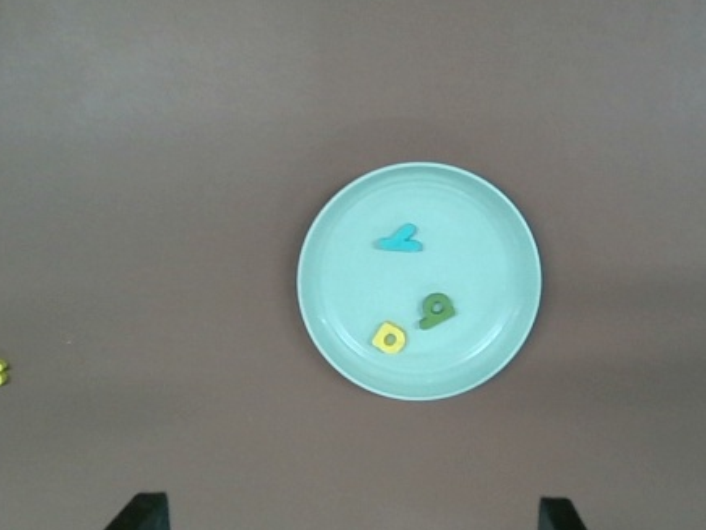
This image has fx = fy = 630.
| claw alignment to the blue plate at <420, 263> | Right by 31 mm; up by 34 mm. |
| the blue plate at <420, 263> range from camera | 527 mm. |
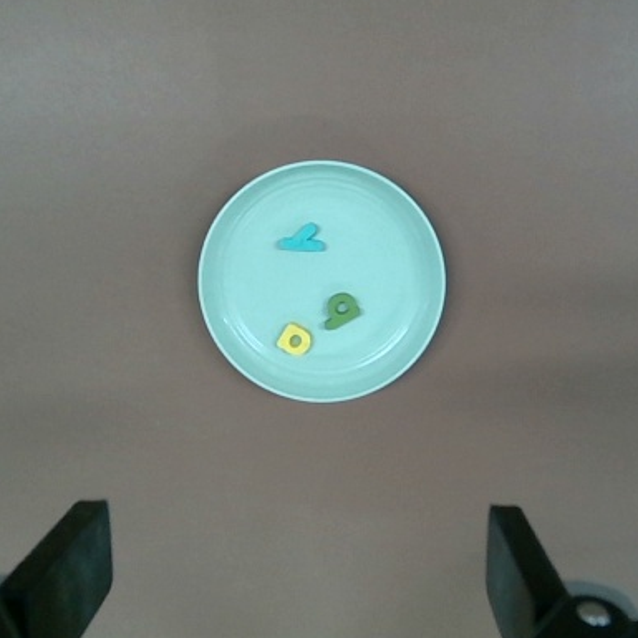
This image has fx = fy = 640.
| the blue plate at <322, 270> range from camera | 533 mm. |
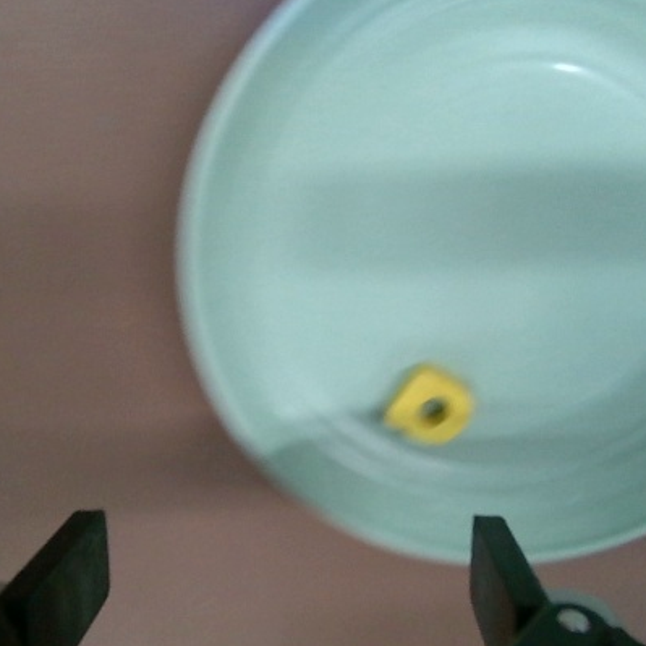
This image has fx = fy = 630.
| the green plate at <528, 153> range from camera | 185 mm. |
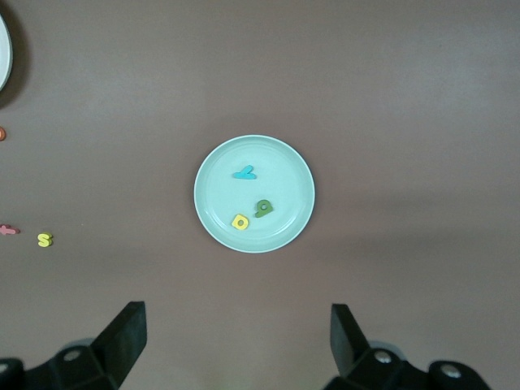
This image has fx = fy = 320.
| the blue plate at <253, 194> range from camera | 537 mm. |
